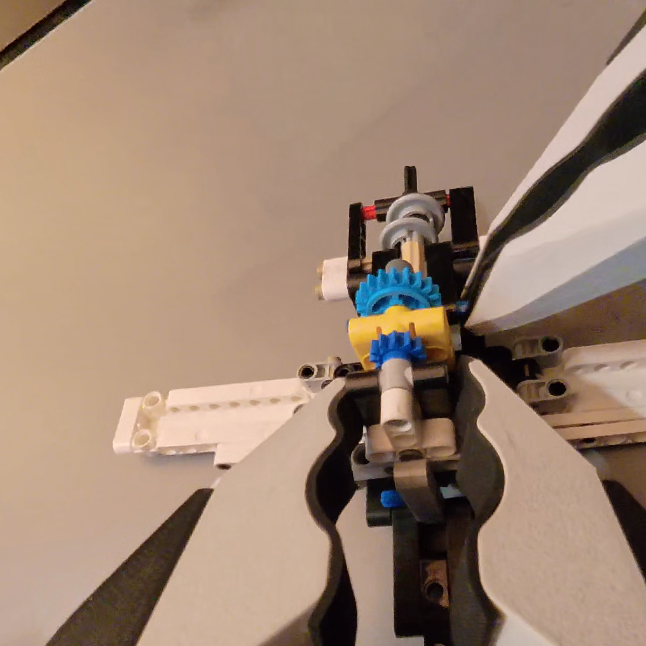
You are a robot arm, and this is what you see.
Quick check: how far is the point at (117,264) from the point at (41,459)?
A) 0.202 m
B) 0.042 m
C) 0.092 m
C

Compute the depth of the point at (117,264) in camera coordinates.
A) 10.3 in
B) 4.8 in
A

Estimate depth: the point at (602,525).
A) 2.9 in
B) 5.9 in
A

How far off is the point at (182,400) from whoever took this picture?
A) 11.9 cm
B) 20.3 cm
B

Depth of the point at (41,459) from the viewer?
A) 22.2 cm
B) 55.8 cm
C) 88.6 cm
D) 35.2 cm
A

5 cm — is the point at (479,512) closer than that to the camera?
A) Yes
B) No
B

